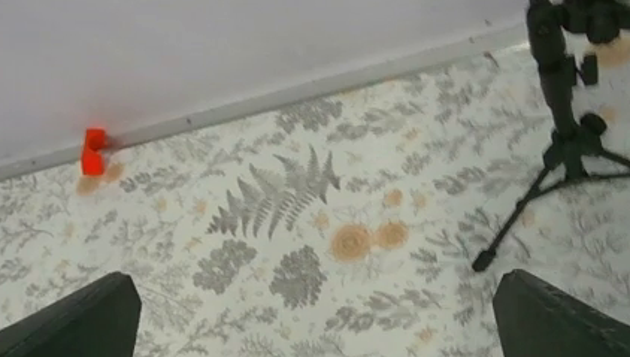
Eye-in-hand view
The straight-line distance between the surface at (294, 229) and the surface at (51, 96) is 36.6 centimeters.
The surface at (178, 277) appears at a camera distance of 67.5 centimeters.
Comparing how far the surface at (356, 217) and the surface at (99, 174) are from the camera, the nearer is the surface at (356, 217).
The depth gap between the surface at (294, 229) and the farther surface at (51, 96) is 14.8 centimeters.
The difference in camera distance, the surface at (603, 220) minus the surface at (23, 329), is 40.5 centimeters.
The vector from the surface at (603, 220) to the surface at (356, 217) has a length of 21.8 centimeters.
